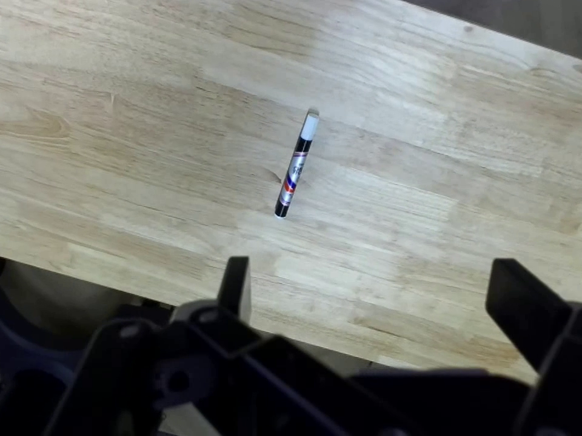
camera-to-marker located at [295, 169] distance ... 55 cm.
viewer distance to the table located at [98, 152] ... 58 cm.
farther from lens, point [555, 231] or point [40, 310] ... Point [40, 310].
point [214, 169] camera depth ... 58 cm.
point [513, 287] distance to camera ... 14 cm.
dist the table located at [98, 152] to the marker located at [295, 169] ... 26 cm.
